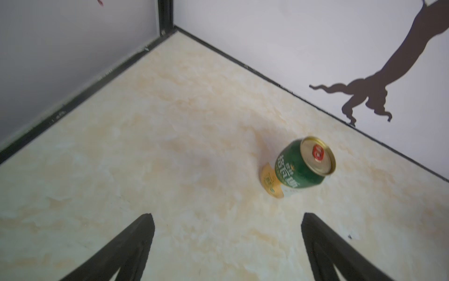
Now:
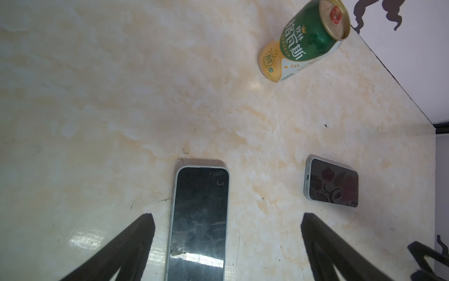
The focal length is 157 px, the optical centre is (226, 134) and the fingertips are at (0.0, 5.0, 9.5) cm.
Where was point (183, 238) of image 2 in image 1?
out of view
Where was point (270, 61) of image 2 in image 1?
[270, 183]
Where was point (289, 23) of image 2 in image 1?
[279, 156]
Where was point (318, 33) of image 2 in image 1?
[305, 171]
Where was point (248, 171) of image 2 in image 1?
out of view
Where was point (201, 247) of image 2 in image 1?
out of view
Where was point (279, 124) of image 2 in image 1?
[293, 245]
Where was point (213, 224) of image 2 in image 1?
out of view
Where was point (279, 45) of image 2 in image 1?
[275, 172]
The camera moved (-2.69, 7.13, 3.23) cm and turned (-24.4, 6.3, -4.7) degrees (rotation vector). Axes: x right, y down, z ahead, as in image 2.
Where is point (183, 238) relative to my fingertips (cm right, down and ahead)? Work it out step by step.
Match in image 1: out of view, so can't triangulate
Depth by eye: about 19.3 cm
Right of the camera: about -5.2 cm
Down from the camera: about 12.0 cm
From the fingertips = (right, down, depth) - fingertips = (-5.2, 12.0, 19.3) - (0.0, 5.0, 9.5) = (-5.2, 7.0, 9.8) cm
If I closed now, would that point be between the fingertips? no
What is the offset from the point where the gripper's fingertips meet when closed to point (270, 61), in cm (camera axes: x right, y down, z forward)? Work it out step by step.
Match in image 1: (270, 183)
Lens distortion: small, but non-square pixels can throw off triangulation
Depth by eye: about 24.4 cm
Right of the camera: about 6.9 cm
Down from the camera: about -10.6 cm
From the fingertips = (right, down, depth) - fingertips = (6.9, -10.6, 24.4) - (0.0, 5.0, 9.5) = (6.9, -15.6, 14.9) cm
If I closed now, would that point be between the fingertips? no
